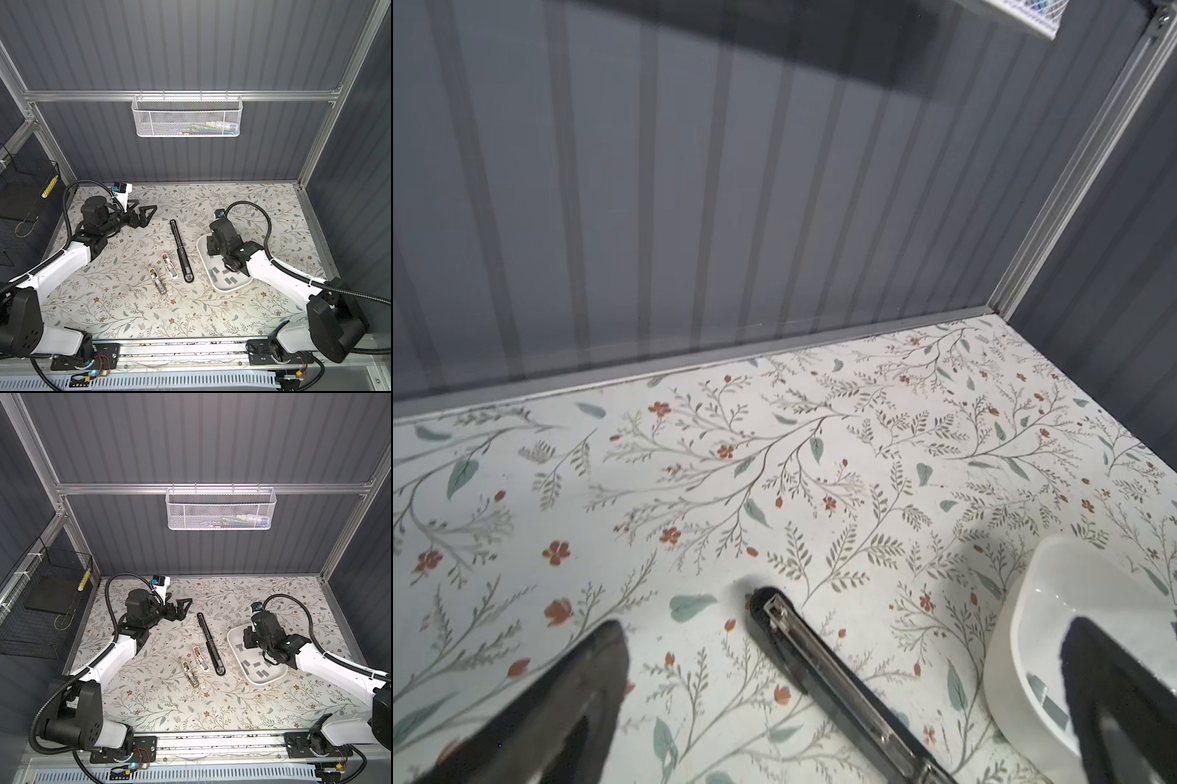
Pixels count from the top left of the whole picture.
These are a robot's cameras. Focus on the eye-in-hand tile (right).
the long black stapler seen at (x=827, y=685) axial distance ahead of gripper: 11.1 centimetres
